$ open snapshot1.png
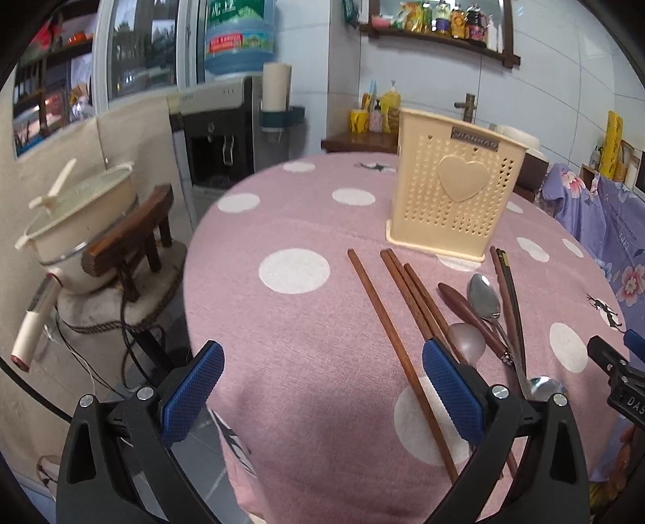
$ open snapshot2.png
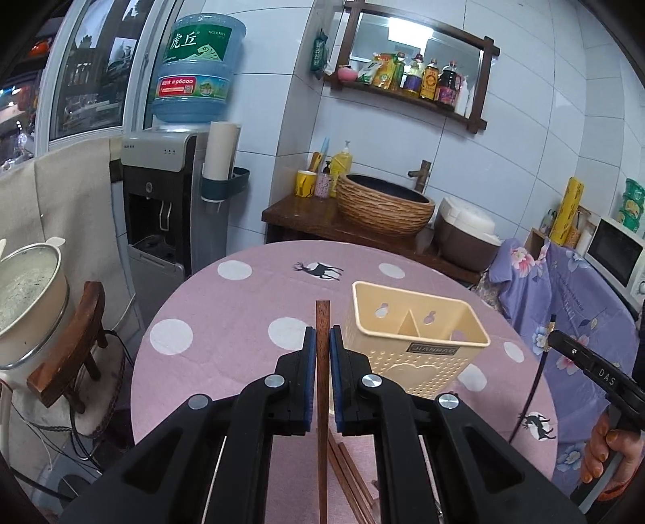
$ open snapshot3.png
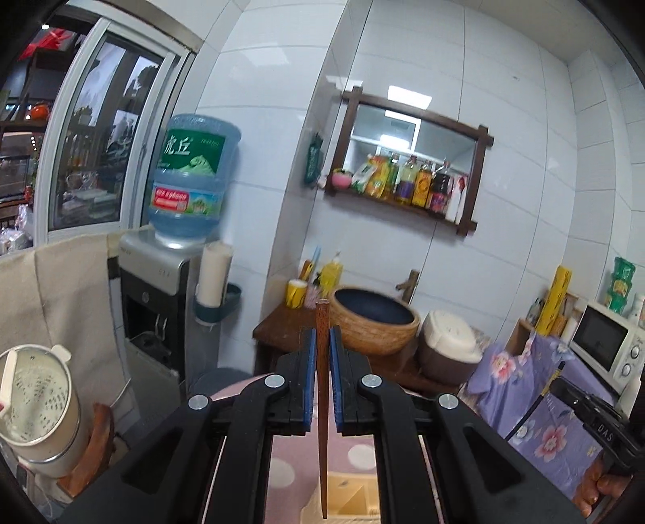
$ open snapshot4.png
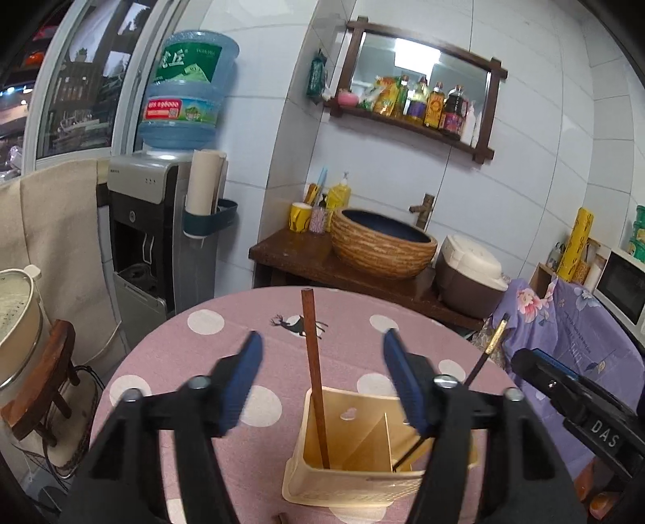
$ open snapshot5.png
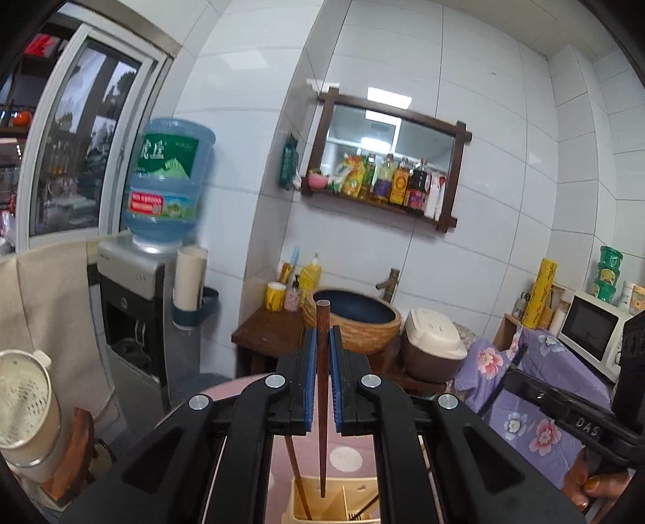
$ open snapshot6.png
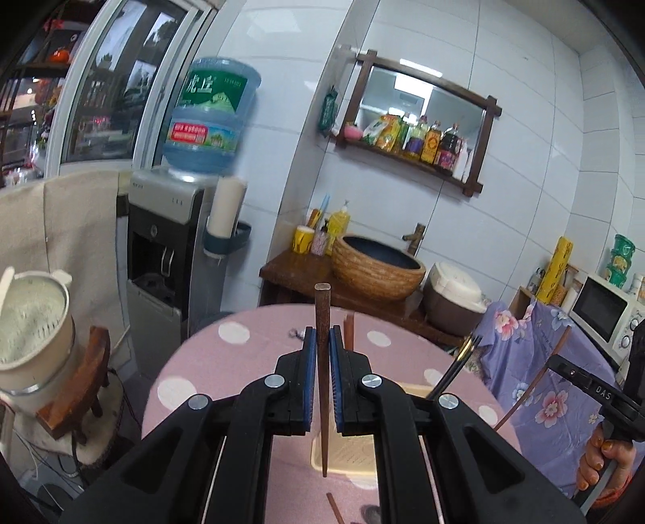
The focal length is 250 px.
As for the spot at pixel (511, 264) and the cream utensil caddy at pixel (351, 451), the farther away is the spot at pixel (511, 264).
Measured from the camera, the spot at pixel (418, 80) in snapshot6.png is 90 cm away.
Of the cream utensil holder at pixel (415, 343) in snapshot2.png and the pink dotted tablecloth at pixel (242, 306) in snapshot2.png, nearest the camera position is the cream utensil holder.
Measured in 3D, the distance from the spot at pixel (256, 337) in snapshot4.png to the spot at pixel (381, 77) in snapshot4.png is 112 cm.
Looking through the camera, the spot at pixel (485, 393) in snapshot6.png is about 51 cm away.
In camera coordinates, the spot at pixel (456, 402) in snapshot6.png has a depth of 6 cm.
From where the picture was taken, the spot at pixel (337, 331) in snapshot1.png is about 19 cm away.
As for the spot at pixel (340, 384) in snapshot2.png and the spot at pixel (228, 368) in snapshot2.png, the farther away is the spot at pixel (228, 368) in snapshot2.png.
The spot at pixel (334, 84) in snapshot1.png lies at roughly 76 cm from the camera.
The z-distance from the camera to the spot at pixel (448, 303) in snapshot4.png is 68 cm.
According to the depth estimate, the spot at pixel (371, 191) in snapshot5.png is 103 cm from the camera.
